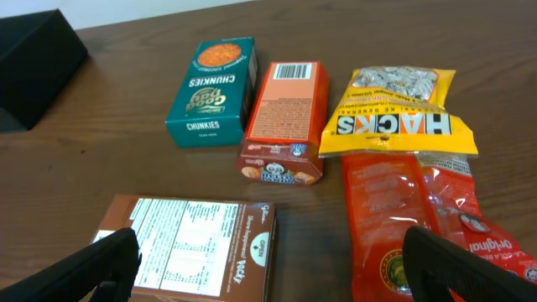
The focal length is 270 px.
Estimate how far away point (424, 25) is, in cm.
39.6
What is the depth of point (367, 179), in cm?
21.9
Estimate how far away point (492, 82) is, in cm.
30.4
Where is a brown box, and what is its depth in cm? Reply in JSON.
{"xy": [278, 158], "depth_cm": 23.2}
